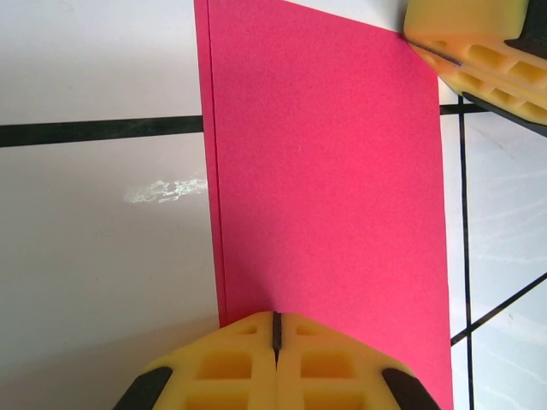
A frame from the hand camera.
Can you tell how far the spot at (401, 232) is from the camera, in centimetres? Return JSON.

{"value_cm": 12.4}

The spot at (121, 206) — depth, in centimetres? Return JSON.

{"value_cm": 7.4}

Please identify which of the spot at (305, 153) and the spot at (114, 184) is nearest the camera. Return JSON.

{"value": "spot at (114, 184)"}

